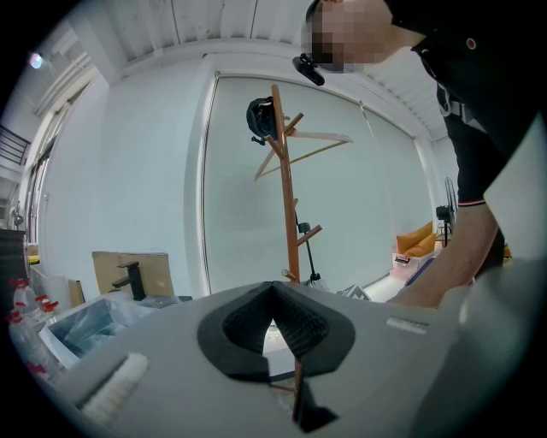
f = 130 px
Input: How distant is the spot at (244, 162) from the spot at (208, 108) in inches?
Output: Somewhere around 22.9 inches.
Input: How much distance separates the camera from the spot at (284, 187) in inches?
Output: The camera is 15.8 inches from the spot at (284, 187).
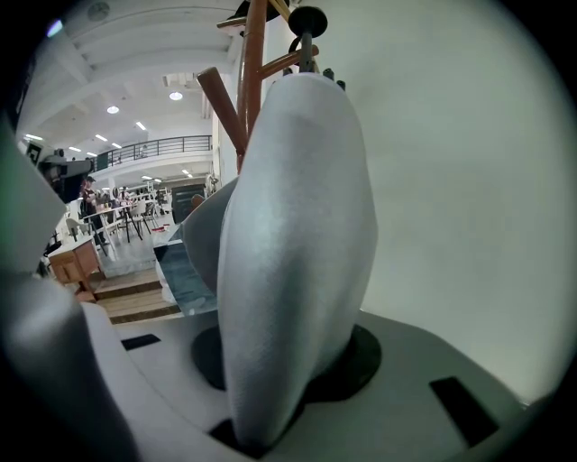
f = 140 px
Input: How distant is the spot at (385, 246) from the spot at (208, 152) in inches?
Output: Somewhere around 300.1 inches.
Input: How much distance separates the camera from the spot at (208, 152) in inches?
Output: The camera is 216.1 inches from the spot at (208, 152).
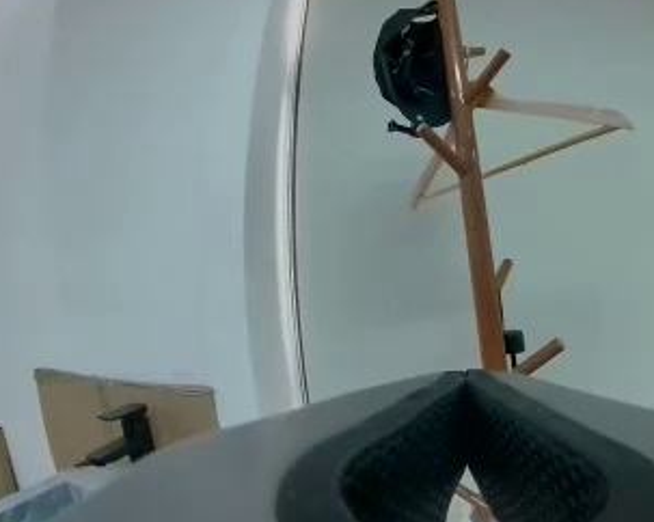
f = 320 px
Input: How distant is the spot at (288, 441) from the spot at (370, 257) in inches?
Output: Somewhere around 30.0 inches.
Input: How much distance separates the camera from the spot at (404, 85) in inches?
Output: The camera is 17.4 inches from the spot at (404, 85).
